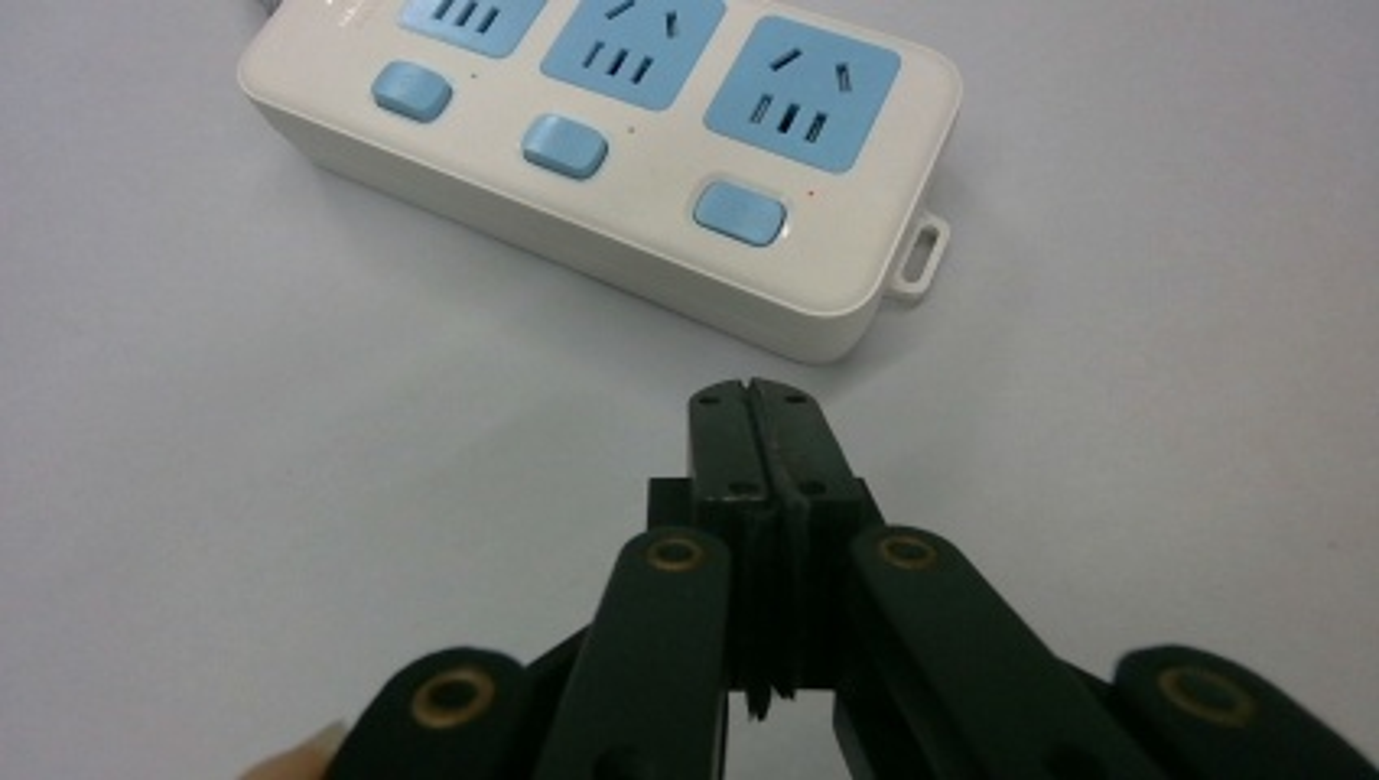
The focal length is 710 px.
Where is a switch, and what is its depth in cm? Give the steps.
Position in the image: (739, 209)
Edges: (701, 198), (780, 229)
Apparent size = sqrt((780 - 701)^2 + (229 - 198)^2) = 85 px
Real size ≈ 1.8 cm
Distance from the camera = focal length * real size / apparent size = 710 * 1.8 / 85 = 15.0 cm
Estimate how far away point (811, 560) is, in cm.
7.8
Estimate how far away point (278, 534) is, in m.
0.165
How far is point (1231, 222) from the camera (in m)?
0.166
